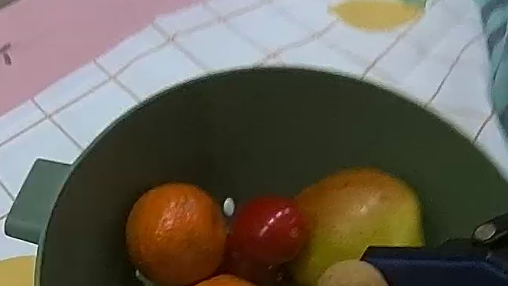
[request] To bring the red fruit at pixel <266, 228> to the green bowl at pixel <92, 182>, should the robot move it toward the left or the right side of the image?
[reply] left
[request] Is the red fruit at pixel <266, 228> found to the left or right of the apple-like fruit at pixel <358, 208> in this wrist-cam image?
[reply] left
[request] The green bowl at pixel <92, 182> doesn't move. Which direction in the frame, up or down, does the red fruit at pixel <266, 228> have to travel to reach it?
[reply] up
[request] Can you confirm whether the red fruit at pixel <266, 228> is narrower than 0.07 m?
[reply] yes
